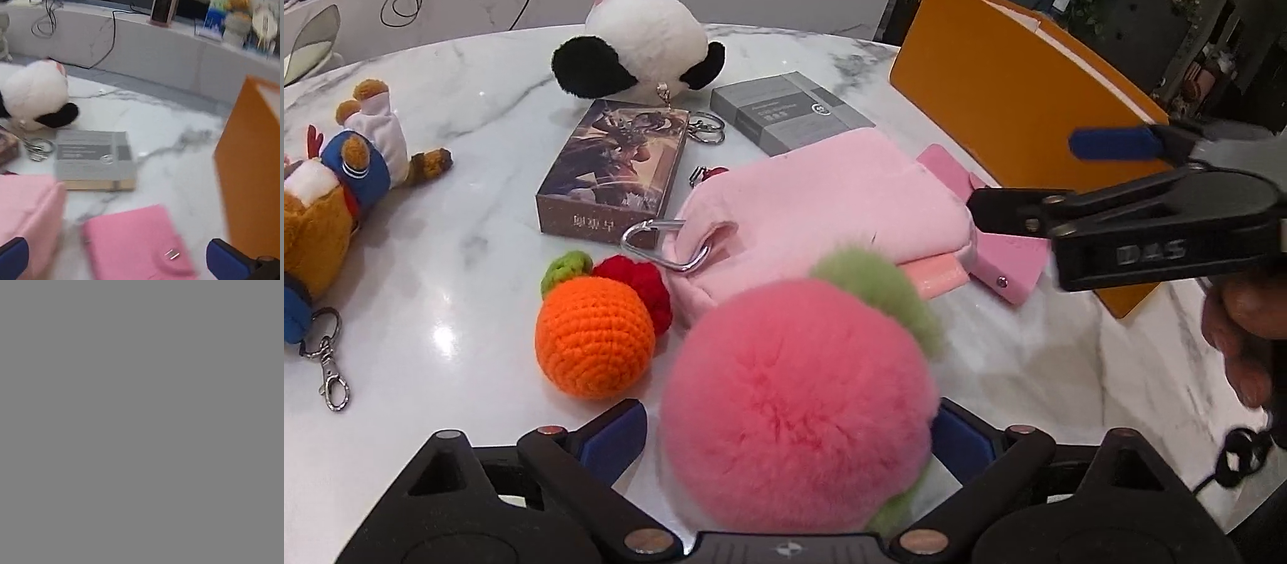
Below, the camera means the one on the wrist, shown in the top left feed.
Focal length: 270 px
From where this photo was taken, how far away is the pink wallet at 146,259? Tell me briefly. Somewhere near 198 mm.
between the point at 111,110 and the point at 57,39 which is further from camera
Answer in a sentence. The point at 57,39 sits farther back.
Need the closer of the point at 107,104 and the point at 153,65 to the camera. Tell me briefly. Going with the point at 107,104.
